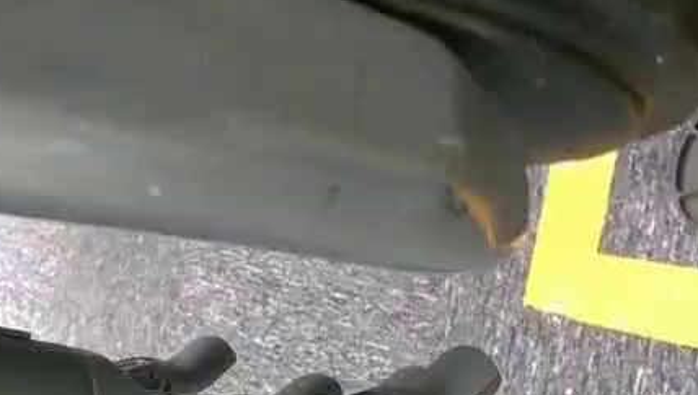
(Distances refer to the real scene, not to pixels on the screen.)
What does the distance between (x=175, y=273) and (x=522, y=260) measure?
23.10 inches

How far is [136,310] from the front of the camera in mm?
1128

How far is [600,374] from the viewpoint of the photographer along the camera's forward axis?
2.043 ft

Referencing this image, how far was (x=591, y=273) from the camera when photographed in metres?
0.648

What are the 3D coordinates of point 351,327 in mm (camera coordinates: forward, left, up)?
(832, -2, -154)

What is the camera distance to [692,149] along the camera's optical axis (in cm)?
61.1

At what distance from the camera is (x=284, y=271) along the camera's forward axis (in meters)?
0.919

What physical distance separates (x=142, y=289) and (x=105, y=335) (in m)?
0.129

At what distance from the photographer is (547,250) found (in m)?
0.679

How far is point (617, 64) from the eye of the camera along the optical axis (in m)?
0.077

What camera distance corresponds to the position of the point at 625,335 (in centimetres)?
61.6

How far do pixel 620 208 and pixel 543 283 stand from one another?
0.318ft

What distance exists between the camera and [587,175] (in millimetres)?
669

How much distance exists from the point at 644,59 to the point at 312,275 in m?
0.820

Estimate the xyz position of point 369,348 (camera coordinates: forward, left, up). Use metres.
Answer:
(0.810, -0.023, -0.175)

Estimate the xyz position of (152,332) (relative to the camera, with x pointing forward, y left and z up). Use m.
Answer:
(1.095, 0.314, -0.215)
